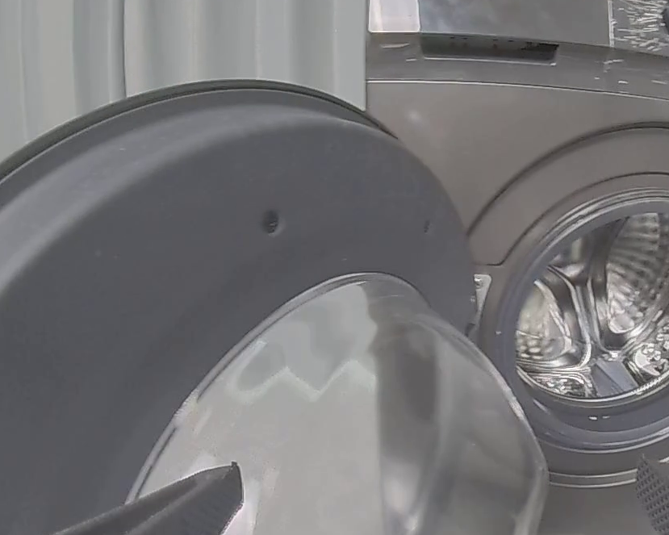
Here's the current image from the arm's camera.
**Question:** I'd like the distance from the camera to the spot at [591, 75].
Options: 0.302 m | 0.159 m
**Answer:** 0.302 m

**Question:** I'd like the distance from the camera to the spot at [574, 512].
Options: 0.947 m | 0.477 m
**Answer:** 0.477 m

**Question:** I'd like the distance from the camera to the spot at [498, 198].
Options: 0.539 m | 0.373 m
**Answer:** 0.373 m

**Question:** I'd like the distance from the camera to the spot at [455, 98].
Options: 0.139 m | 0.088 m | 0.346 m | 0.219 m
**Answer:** 0.346 m

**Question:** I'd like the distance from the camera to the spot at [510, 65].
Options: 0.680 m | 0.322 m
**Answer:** 0.322 m

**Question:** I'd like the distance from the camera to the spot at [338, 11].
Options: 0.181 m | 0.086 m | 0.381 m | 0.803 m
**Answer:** 0.803 m

